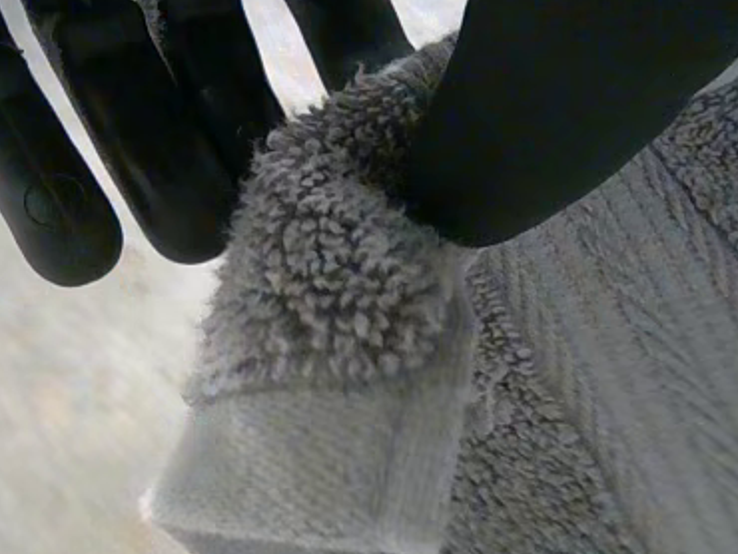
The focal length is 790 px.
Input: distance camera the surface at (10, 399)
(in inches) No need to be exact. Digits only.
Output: 27
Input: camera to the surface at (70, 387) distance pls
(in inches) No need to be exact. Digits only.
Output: 27
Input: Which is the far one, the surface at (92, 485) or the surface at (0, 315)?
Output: surface at (0, 315)
